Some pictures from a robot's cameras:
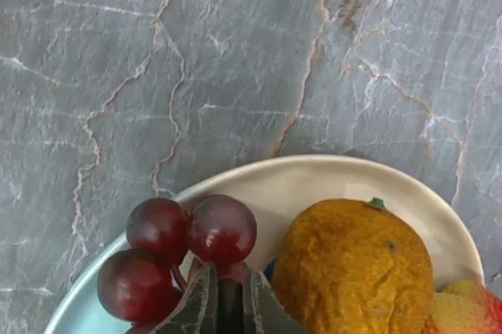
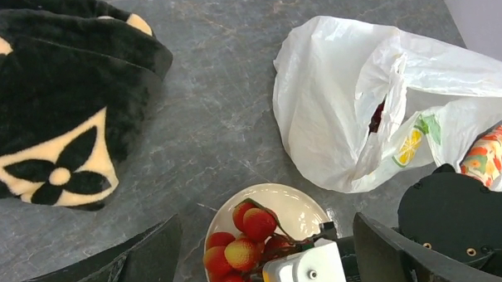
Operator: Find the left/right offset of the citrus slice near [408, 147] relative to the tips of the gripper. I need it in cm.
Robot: 20.7 cm to the right, more or less.
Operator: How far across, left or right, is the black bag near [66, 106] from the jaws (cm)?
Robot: About 22.3 cm to the left.
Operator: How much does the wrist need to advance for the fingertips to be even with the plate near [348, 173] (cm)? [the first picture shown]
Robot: Approximately 5.5 cm.
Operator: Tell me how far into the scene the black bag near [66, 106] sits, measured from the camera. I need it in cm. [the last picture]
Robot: It's 35.6 cm away.
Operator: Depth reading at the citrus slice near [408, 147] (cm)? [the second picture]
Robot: About 47.9 cm.
